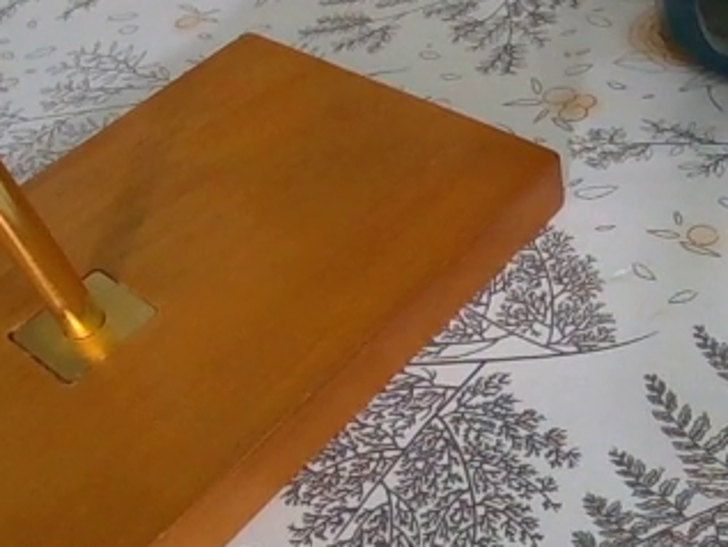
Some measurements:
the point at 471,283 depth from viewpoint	22 centimetres
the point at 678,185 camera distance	23 centimetres
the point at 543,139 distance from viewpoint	26 centimetres
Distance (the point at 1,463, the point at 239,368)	5 centimetres
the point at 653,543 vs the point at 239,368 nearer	the point at 653,543
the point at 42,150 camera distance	30 centimetres
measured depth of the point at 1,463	19 centimetres
